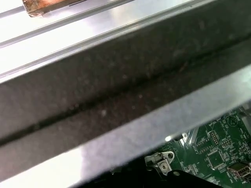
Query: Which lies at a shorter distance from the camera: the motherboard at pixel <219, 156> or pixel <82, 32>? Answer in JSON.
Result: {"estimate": "motherboard at pixel <219, 156>"}
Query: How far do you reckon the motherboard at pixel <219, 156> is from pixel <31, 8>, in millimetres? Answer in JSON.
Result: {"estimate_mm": 291}
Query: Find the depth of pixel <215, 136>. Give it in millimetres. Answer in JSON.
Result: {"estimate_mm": 176}
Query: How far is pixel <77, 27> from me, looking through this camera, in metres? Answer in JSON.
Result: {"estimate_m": 0.206}
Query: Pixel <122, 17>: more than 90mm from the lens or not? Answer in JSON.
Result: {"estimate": true}
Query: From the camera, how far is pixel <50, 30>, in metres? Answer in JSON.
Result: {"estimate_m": 0.203}
